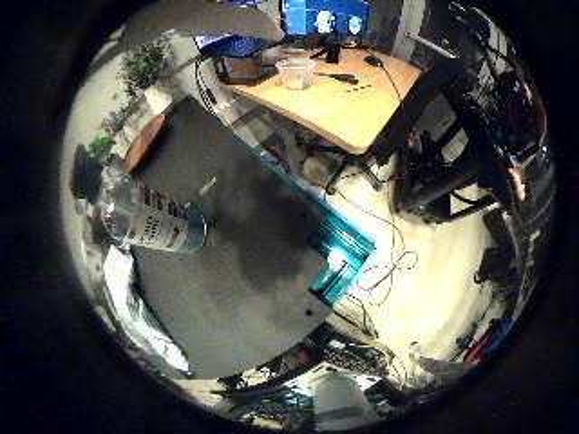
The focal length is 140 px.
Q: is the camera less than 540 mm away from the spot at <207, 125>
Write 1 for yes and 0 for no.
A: 1
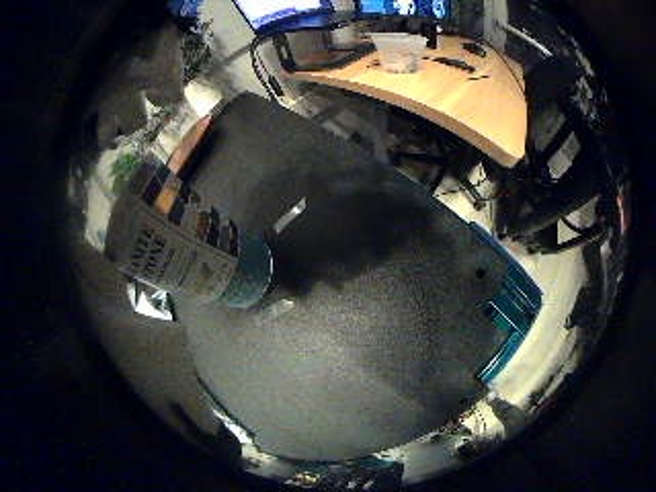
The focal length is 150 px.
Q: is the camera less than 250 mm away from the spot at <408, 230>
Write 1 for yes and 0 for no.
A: 1
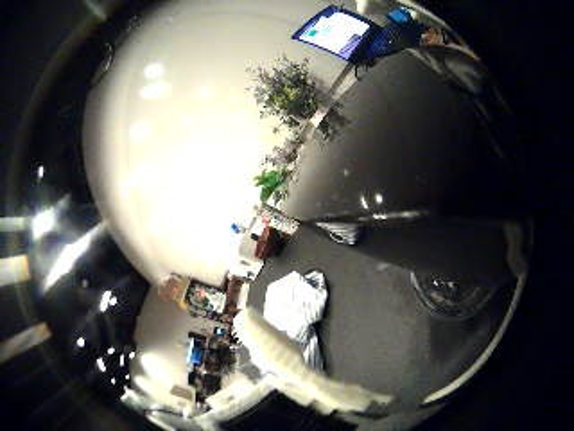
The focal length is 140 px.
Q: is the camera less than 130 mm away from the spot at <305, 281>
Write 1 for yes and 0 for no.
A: 0
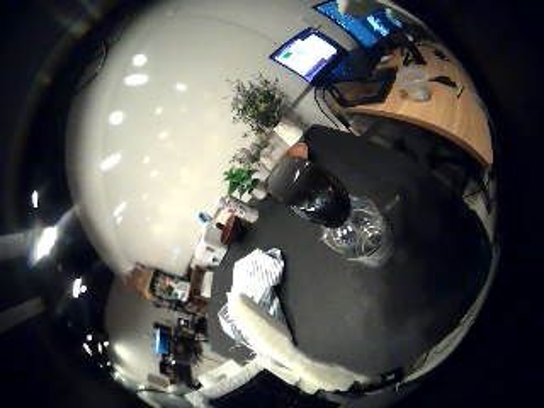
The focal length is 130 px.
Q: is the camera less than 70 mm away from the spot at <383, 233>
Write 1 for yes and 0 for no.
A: 0
